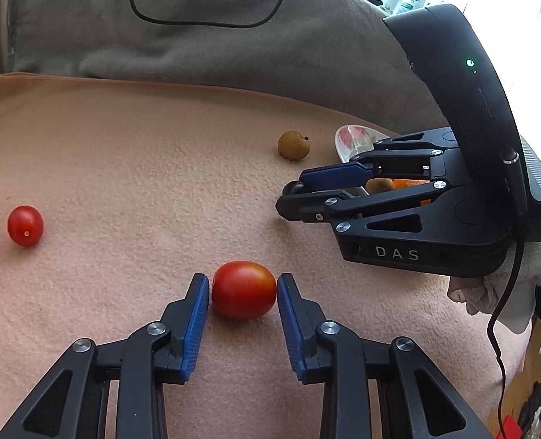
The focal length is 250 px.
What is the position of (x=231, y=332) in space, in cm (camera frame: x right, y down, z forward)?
(-1.9, 5.7, 11.7)

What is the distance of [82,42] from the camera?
0.564 feet

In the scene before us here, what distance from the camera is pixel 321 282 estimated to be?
0.517ft

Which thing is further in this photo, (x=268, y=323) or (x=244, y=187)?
(x=244, y=187)

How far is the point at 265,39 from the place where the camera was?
0.220 meters

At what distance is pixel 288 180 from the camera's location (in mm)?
214

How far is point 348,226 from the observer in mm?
112

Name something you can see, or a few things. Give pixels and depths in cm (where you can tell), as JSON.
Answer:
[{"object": "grey-green cushion", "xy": [187, 45], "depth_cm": 21.1}, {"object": "brown fruit", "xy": [292, 145], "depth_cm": 22.2}, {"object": "peach blanket", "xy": [124, 172], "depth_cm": 15.8}, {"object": "black cable", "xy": [207, 24]}, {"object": "large red tomato", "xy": [243, 290], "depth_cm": 11.1}, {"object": "small red tomato", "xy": [25, 225]}]

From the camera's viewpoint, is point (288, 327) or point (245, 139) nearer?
point (288, 327)

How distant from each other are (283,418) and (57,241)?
157 mm

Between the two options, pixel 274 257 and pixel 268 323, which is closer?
pixel 268 323

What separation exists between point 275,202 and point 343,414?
0.522 feet

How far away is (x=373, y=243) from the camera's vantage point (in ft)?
0.321

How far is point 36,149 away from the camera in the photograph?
136 millimetres

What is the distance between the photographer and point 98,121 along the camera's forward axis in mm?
180

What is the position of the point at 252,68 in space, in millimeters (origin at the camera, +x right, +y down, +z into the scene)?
(-16, -165, 240)

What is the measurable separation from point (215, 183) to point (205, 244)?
0.180ft

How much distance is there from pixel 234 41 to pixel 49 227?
0.795 ft
